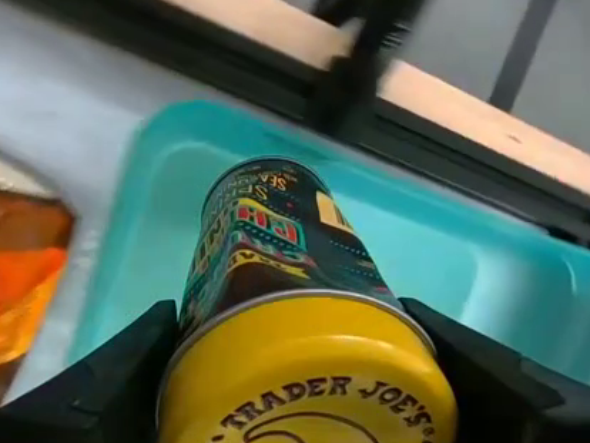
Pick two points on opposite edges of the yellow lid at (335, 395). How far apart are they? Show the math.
Physical size ~ 4.5 cm
Edge pixels: (161, 395), (452, 395)
Apparent size = 452 - 161 = 291 px
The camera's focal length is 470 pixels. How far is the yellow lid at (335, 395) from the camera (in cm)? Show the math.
Distance from the camera = focal length * physical size / apparent size = 470 * 4.5 / 291 = 7.3 cm
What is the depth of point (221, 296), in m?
0.082
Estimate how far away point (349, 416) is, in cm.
7.1
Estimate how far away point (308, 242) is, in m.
0.098
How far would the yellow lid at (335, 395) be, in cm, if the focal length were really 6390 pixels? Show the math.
Distance from the camera = focal length * physical size / apparent size = 6390 * 4.5 / 291 = 98.8 cm
